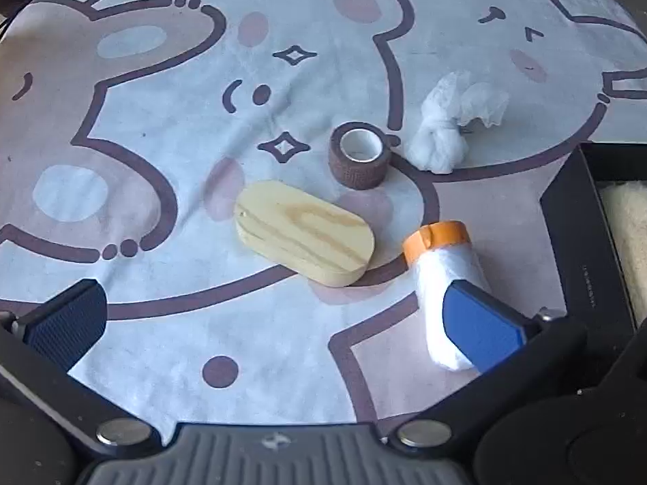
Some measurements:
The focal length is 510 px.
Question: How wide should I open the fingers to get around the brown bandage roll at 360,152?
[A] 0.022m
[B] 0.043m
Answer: B

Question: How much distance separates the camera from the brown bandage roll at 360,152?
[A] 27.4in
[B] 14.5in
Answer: B

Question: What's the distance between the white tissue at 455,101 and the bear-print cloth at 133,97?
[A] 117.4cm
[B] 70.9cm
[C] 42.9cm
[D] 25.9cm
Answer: D

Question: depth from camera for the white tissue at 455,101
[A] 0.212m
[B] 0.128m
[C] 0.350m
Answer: C

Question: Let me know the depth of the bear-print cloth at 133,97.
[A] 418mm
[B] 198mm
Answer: A

